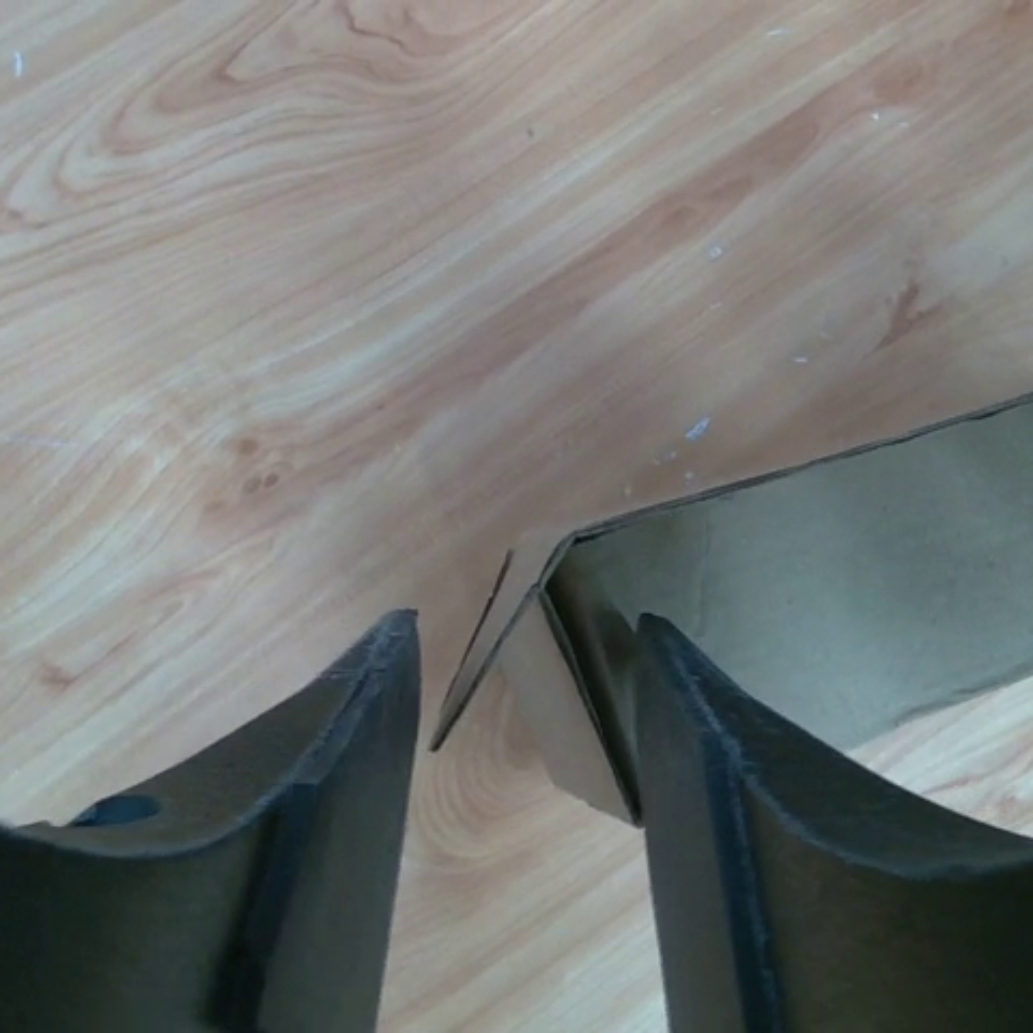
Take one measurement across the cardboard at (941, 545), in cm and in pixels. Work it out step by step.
Real size ≈ 4.7 cm
Opposite edges: (908, 435), (984, 688)
Apparent size = √((984 − 908)² + (688 − 435)²) = 264 px
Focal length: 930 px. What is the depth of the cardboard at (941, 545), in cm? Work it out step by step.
Distance from the camera = focal length × real size / apparent size = 930 × 4.7 / 264 = 16.6 cm
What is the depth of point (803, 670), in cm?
16.0
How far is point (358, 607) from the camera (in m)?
0.25
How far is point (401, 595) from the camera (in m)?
0.25
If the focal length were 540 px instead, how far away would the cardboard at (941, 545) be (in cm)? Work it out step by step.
Distance from the camera = focal length × real size / apparent size = 540 × 4.7 / 264 = 9.6 cm
